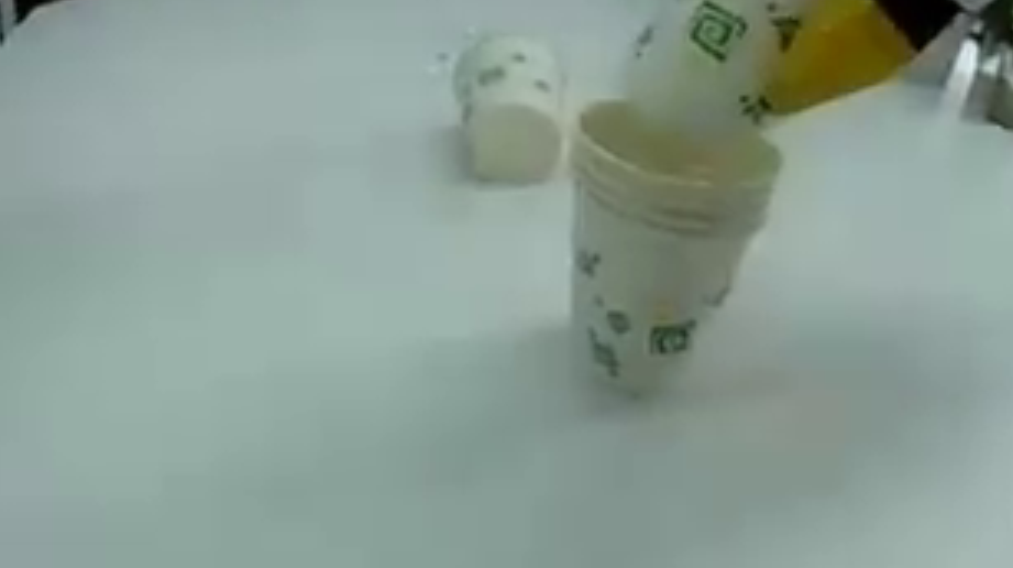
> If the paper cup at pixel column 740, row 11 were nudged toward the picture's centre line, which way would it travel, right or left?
left
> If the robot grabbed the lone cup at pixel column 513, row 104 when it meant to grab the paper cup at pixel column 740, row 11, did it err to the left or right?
left
